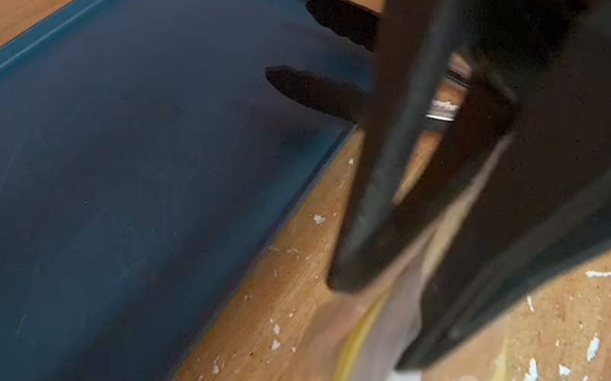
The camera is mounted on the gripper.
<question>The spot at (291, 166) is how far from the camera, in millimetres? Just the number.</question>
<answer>355</answer>
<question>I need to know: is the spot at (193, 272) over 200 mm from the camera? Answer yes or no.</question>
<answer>yes</answer>
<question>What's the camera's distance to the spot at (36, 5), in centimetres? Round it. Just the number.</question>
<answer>46</answer>
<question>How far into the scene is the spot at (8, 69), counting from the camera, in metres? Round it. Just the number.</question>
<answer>0.41</answer>
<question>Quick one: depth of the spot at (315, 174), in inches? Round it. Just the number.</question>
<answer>14</answer>
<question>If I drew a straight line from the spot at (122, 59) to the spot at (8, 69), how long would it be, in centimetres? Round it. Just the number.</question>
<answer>9</answer>
